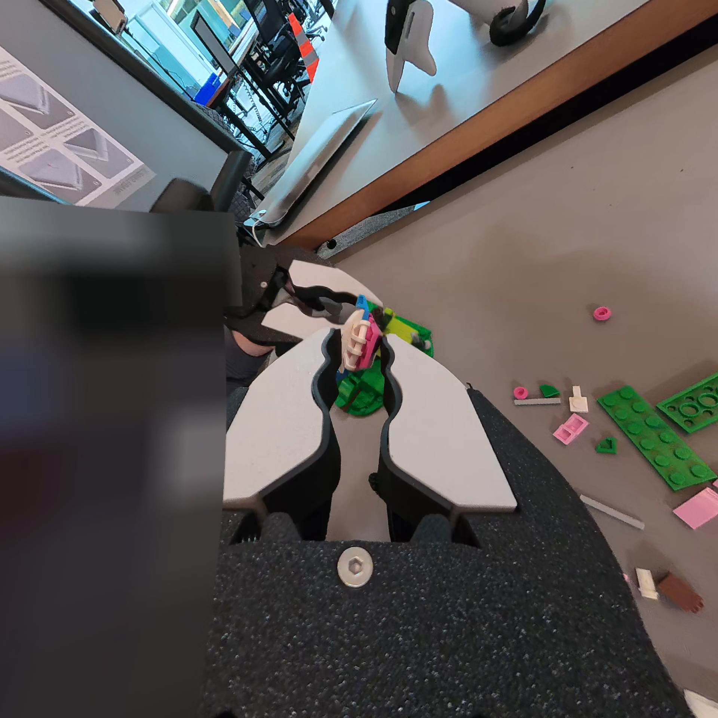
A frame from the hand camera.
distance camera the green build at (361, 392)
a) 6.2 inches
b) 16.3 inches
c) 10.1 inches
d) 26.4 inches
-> c)
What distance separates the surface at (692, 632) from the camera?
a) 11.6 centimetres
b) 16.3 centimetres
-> a)
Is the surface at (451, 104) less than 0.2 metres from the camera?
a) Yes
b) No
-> b)
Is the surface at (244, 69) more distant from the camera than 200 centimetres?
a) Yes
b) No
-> a)
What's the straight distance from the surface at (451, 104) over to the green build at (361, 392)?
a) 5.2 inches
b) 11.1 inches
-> b)
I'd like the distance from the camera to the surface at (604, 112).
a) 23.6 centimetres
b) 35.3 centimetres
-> a)
